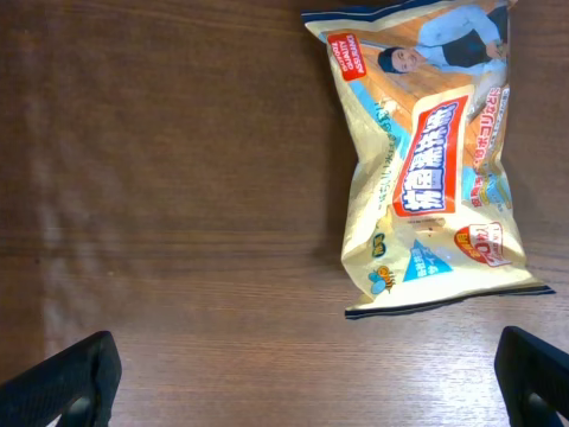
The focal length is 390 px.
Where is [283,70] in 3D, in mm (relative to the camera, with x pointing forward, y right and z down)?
(262, 0, -97)

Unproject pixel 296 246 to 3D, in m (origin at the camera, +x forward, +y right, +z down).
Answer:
(0.287, 0.010, 0.024)

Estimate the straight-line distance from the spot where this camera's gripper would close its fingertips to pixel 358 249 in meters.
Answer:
0.175

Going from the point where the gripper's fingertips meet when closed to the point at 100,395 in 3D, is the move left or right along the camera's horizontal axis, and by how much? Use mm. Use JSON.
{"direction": "left", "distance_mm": 47}

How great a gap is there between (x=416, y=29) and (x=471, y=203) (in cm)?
11.6

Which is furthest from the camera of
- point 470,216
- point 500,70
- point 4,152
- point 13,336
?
point 13,336

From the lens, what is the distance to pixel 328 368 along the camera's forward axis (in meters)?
0.308

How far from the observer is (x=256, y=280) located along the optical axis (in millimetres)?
293

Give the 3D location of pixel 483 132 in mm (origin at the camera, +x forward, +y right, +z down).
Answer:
(237, 127, -52)

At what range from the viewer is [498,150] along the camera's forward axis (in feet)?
0.829

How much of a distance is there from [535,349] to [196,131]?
0.240 metres

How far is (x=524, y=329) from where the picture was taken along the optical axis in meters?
0.300

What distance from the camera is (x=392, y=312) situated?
252 millimetres

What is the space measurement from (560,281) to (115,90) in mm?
362

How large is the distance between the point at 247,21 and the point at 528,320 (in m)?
0.312

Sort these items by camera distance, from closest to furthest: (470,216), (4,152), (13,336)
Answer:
(470,216), (4,152), (13,336)

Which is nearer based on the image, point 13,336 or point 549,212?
point 549,212

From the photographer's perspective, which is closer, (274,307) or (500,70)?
(500,70)

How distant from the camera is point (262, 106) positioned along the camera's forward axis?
0.267 metres

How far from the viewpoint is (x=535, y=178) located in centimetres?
27.5

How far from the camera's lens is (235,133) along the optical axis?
0.889 ft

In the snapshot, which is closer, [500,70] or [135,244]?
[500,70]

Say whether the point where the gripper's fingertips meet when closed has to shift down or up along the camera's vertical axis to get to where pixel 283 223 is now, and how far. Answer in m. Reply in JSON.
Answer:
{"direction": "up", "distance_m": 0.027}

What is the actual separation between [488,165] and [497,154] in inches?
0.50

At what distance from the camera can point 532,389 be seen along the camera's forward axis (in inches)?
2.99

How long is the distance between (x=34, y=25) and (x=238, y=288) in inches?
8.72

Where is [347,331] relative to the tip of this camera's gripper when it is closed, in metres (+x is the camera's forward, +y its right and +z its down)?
(0.206, 0.045, 0.059)
